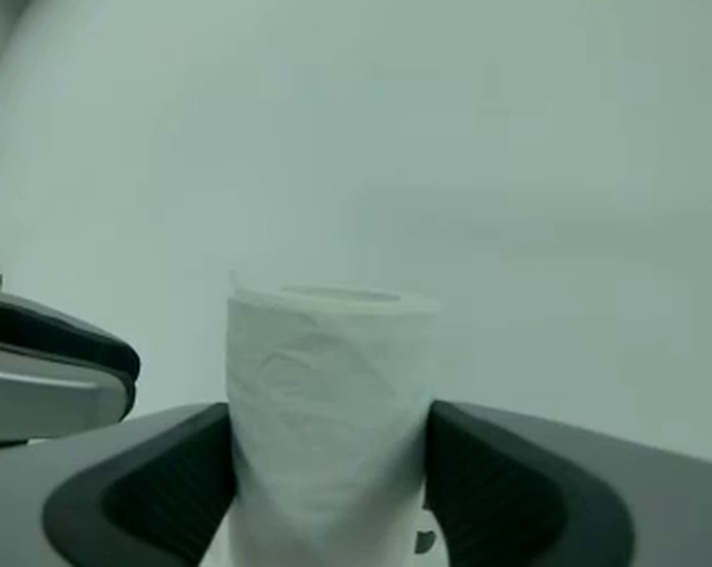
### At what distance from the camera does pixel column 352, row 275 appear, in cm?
34.1 centimetres.

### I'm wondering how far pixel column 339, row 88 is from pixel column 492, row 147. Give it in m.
0.187 metres.

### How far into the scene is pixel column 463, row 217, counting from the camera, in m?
0.311 metres.

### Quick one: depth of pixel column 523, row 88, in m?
0.291 metres.

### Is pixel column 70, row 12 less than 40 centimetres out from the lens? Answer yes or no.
No.

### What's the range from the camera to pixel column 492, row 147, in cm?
30.1 centimetres.

